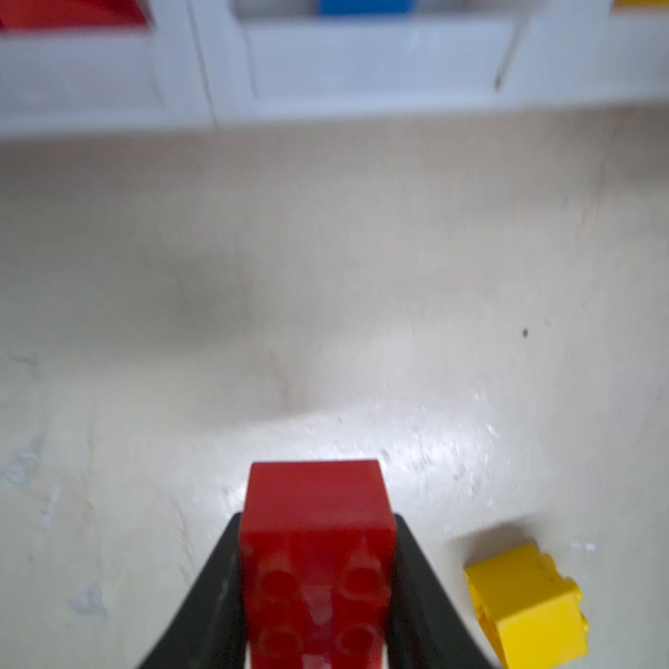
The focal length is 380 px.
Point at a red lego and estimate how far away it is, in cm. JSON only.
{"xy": [320, 523], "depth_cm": 7.6}
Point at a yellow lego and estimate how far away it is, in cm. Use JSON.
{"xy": [532, 621], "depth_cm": 16.4}
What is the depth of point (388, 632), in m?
0.08
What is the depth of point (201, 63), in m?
0.12
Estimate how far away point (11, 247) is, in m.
0.16
